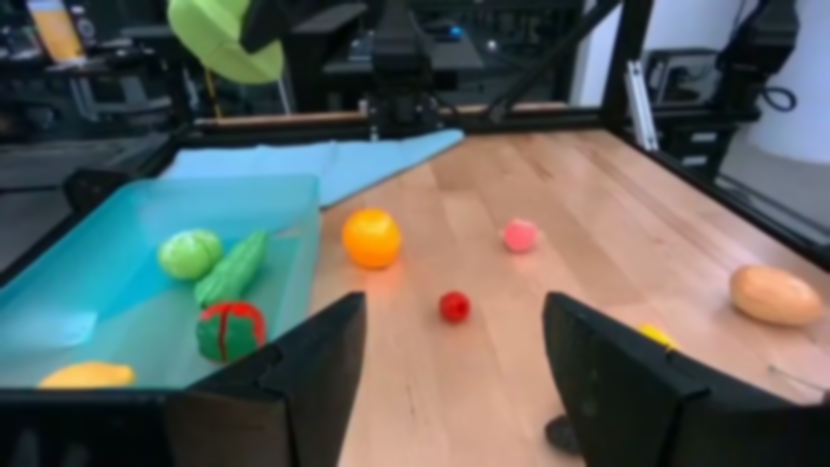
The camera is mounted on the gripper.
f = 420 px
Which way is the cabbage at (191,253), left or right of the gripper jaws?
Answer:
Left
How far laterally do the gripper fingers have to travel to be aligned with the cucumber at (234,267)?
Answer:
16.6 cm to the left
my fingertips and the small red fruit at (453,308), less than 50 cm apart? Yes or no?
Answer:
Yes
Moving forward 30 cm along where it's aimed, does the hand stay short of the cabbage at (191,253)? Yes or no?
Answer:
No
